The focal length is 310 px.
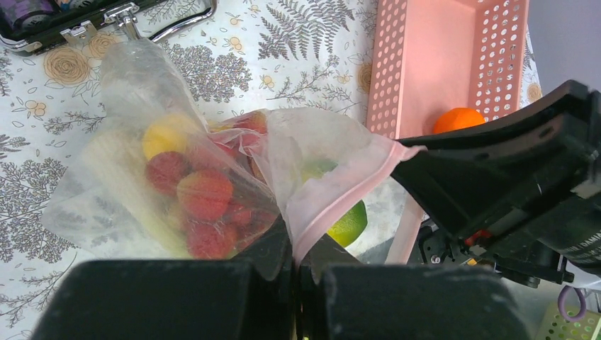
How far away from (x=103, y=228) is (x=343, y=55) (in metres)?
0.366

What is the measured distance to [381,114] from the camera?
0.398 metres

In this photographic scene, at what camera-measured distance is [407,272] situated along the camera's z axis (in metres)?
0.034

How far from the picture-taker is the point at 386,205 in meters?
0.454

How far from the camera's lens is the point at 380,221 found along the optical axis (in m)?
0.450

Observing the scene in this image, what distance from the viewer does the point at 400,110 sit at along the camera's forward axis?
0.360m

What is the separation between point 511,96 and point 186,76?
0.449m

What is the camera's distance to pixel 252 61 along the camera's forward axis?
1.246 ft

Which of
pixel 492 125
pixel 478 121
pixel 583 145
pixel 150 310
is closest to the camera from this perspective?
pixel 150 310

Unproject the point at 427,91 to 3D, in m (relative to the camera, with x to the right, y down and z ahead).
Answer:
(0.196, -0.128, 0.474)

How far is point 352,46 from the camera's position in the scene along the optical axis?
430mm

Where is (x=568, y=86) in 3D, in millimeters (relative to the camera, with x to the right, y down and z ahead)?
(144, -47, 162)

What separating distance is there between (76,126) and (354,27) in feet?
1.202

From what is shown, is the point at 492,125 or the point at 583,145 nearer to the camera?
the point at 583,145

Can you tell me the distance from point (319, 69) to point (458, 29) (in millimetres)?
264

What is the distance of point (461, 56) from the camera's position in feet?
1.638

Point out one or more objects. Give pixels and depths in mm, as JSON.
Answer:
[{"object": "basket", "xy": [439, 57], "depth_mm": 482}, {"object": "orange", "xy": [457, 119], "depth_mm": 436}]

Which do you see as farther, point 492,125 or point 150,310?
point 492,125
